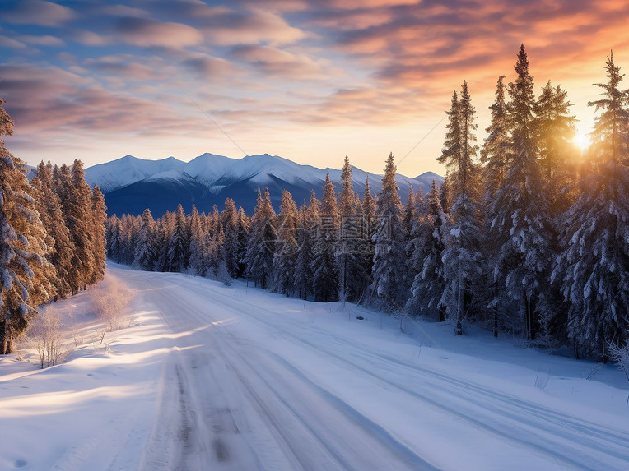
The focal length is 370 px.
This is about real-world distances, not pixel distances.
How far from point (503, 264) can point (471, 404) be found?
17371 millimetres

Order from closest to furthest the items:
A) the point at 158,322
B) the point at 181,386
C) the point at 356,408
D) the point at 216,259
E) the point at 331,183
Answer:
the point at 356,408 → the point at 181,386 → the point at 158,322 → the point at 331,183 → the point at 216,259

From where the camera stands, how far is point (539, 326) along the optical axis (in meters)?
25.1

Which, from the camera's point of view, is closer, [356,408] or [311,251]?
[356,408]

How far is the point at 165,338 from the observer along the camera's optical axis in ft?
54.7

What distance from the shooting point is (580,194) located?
18971 millimetres

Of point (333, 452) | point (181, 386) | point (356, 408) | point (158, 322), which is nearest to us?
point (333, 452)

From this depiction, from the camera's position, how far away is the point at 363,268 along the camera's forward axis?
43.7 m

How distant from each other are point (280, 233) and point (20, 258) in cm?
3091

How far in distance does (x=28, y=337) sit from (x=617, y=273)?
3481 centimetres

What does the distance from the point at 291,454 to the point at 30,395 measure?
5.68 m

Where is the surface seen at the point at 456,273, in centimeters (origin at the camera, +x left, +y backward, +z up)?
(-974, -2474, -260)

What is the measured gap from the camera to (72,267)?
4350 cm

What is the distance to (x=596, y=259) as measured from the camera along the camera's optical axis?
18424mm

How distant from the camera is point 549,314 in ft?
71.0

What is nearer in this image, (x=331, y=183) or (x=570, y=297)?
(x=570, y=297)

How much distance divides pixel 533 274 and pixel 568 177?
6619 millimetres

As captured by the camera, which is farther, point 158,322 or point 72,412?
point 158,322

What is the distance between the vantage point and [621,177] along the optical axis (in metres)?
17.9

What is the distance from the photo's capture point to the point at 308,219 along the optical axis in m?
51.1

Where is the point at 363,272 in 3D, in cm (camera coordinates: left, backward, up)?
(-595, -4394, -448)

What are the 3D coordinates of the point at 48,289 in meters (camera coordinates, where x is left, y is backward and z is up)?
(19.86, -28.07, -4.07)

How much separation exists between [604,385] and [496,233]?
1434cm
